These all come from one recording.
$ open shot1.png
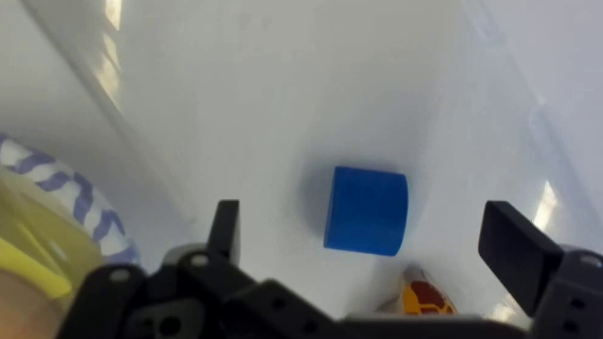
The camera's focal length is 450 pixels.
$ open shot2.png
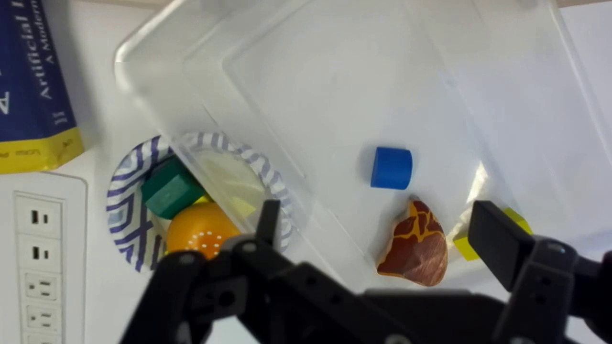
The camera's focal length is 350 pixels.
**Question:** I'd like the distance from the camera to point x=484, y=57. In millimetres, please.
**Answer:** The depth of point x=484, y=57 is 282 millimetres.

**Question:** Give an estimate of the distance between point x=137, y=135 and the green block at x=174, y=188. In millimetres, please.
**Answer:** The segment joining point x=137, y=135 and the green block at x=174, y=188 has a length of 63 millimetres.

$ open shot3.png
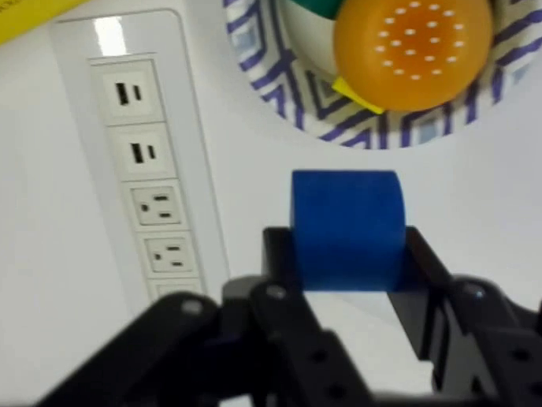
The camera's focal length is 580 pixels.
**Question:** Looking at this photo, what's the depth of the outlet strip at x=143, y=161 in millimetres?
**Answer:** From where the picture was taken, the outlet strip at x=143, y=161 is about 351 millimetres away.

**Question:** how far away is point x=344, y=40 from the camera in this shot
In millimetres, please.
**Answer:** In camera coordinates, point x=344, y=40 has a depth of 266 millimetres.

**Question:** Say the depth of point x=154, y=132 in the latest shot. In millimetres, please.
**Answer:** From where the picture was taken, point x=154, y=132 in the latest shot is about 340 millimetres away.

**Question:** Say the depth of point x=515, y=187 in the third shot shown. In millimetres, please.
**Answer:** The range from the camera to point x=515, y=187 in the third shot shown is 344 millimetres.

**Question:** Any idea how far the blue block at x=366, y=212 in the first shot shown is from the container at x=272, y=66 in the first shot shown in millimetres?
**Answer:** Straight-line distance, the blue block at x=366, y=212 in the first shot shown to the container at x=272, y=66 in the first shot shown: 69 millimetres.

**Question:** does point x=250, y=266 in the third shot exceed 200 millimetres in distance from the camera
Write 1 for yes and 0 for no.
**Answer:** 1

